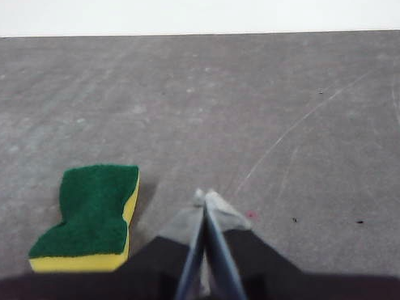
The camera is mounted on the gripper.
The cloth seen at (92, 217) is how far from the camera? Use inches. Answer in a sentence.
The depth of the cloth seen at (92, 217) is 11.3 inches.
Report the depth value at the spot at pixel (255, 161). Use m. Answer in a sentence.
The spot at pixel (255, 161) sits 0.385 metres from the camera.
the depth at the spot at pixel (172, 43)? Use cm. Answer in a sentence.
The range from the camera to the spot at pixel (172, 43) is 72.5 centimetres.
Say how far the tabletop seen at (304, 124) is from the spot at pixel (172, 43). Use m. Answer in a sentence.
The segment joining the tabletop seen at (304, 124) and the spot at pixel (172, 43) has a length of 0.383 metres.
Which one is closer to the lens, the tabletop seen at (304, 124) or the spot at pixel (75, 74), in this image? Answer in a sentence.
Of the spot at pixel (75, 74) and the tabletop seen at (304, 124), the one nearer the lens is the tabletop seen at (304, 124).
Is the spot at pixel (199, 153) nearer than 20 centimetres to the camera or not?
no
